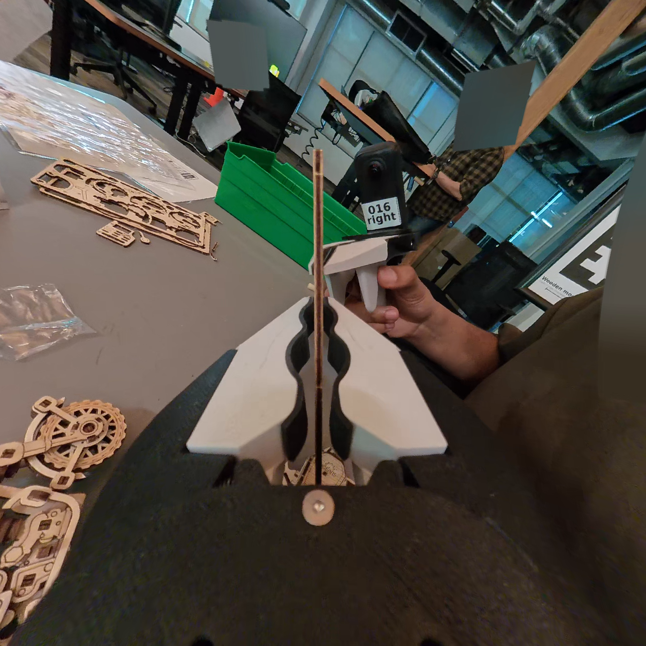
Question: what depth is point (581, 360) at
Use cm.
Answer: Approximately 23.2 centimetres.

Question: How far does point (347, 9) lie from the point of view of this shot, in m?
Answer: Approximately 4.898 metres.

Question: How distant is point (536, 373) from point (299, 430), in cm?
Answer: Approximately 28.1 centimetres.

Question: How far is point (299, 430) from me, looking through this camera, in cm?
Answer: Approximately 7.2 centimetres.

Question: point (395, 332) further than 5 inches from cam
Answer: Yes.

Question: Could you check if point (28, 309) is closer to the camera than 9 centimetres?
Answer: No.

